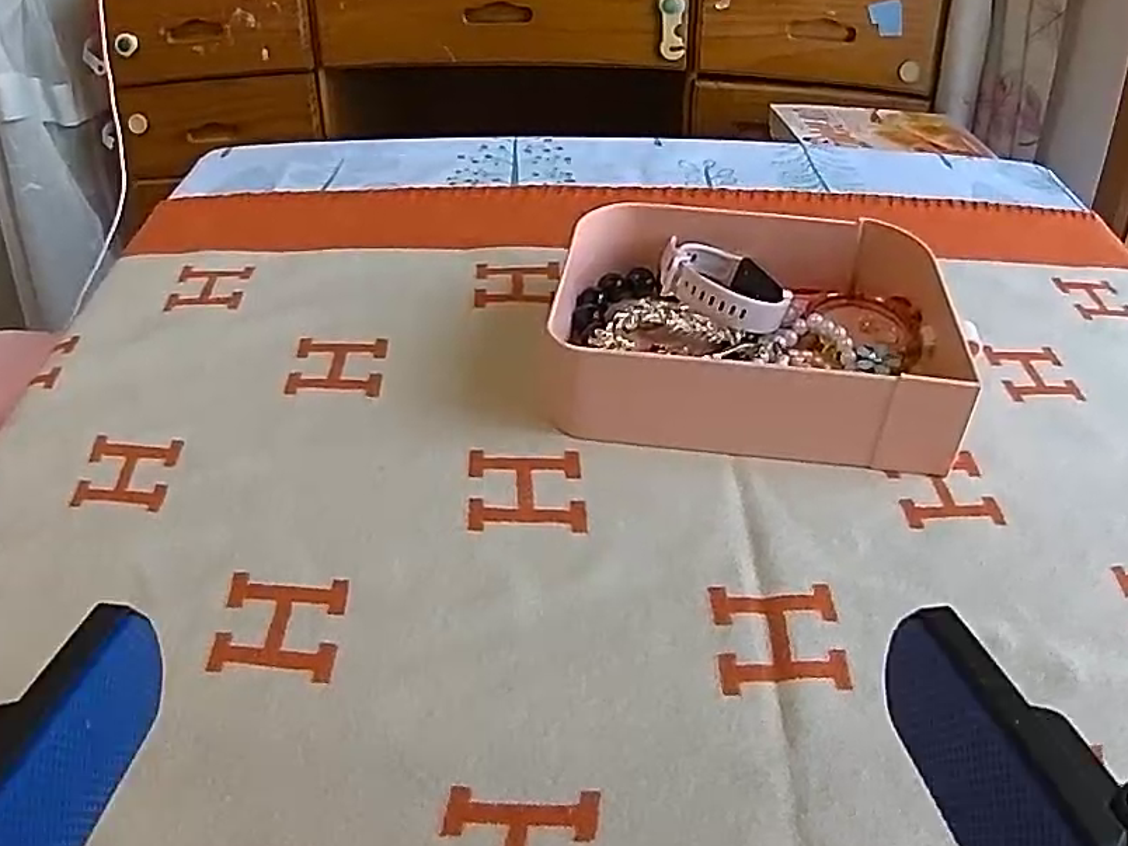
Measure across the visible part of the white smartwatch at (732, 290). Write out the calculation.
True size ≈ 6.5 cm
Edges: (662, 255), (786, 317)
Apparent size = √((786 − 662)² + (317 − 255)²) = 139 px
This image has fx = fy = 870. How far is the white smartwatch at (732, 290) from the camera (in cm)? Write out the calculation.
Depth = focal length × true size / apparent size = 870 × 6.5 / 139 = 40.7 cm
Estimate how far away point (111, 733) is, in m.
0.093
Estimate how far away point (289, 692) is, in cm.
26.7
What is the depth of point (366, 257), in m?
0.488
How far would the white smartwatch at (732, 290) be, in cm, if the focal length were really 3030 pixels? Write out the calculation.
Depth = focal length × true size / apparent size = 3030 × 6.5 / 139 = 141.7 cm
